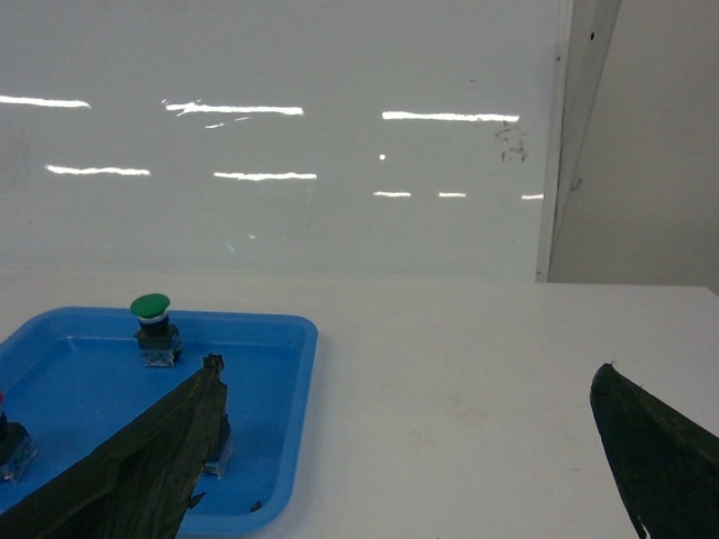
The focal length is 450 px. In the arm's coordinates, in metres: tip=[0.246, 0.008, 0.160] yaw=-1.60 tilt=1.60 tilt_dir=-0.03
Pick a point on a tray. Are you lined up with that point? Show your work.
Tray: at (269, 371)
Spot straight below the gripper: below the image
Error right in the image ≈ -0.114 m
Error up in the image ≈ 0.307 m
Image right, in the arm's axes = (cos(yaw), sin(yaw)) = (cos(-1.60), sin(-1.60)) = (-0.029, -1.000)
Image up, in the arm's axes = (-sin(yaw), cos(yaw)) = (1.000, -0.029)
Move = error right × image right + error up × image up = -0.114 × (-0.029, -1.000) + 0.307 × (1.000, -0.029) = (0.310, 0.105) m
New position = tip + move = (0.246, 0.008) + (0.310, 0.105) = (0.556, 0.113) m
Distance to move = √(0.310² + 0.105²) = 0.327 m
Lined up (within 0.02 m)? 0.327 ≥ 0.02, so no
